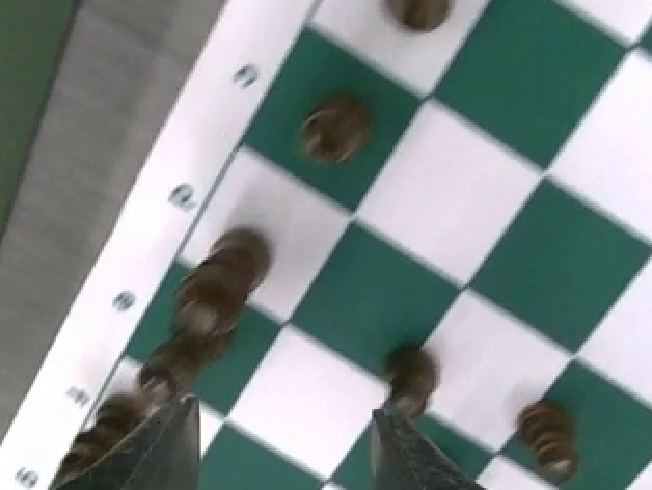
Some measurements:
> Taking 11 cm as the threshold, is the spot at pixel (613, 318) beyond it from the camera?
yes
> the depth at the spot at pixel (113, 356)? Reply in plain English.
From the viewpoint of this photo, the spot at pixel (113, 356) is 24 cm away.
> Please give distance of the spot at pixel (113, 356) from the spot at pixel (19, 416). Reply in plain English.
As the crow flies, the spot at pixel (113, 356) to the spot at pixel (19, 416) is 4 cm.
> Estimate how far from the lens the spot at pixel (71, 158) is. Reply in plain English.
Measured from the camera, the spot at pixel (71, 158) is 23 cm away.
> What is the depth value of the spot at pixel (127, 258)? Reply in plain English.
In camera coordinates, the spot at pixel (127, 258) has a depth of 23 cm.
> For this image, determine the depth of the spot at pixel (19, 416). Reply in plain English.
Looking through the camera, the spot at pixel (19, 416) is about 25 cm away.
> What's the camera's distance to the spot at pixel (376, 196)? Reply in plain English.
The camera depth at the spot at pixel (376, 196) is 22 cm.
